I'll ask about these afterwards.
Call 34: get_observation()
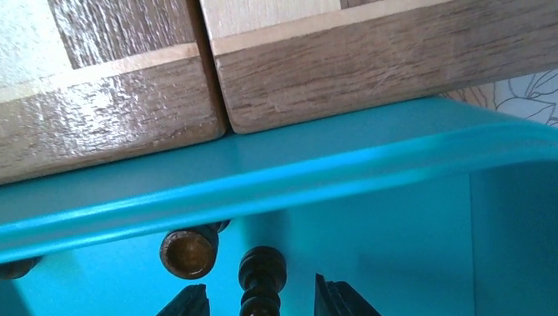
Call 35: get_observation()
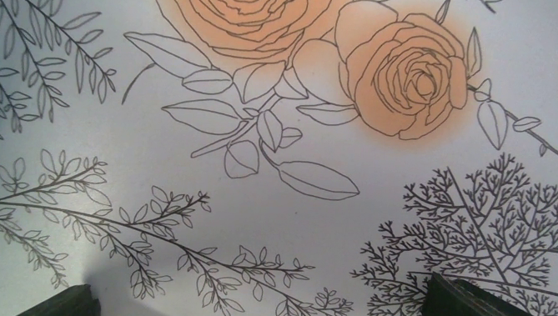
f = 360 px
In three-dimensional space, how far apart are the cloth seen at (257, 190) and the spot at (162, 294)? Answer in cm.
Around 3.9 cm.
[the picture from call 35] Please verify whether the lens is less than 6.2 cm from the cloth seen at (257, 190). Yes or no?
No.
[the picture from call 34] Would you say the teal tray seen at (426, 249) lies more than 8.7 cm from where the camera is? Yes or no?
Yes.
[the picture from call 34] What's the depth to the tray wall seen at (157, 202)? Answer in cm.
Around 5.7 cm.
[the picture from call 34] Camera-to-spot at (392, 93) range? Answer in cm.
Around 7.9 cm.
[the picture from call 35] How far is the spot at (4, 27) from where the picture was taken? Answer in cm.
Around 7.6 cm.
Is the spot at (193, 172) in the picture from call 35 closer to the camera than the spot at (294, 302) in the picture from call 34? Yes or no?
Yes.
